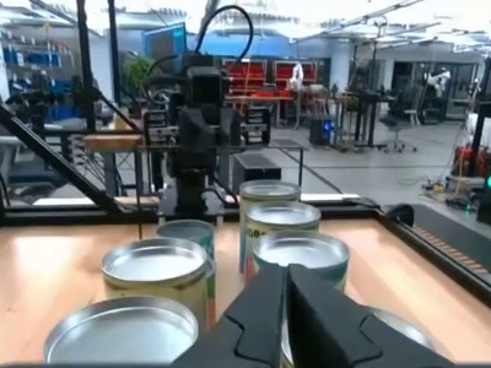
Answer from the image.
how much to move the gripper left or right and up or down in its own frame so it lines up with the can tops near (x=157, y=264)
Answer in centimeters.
left: 6.9 centimeters; down: 6.0 centimeters
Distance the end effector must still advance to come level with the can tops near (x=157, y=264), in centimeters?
approx. 13.3 centimeters
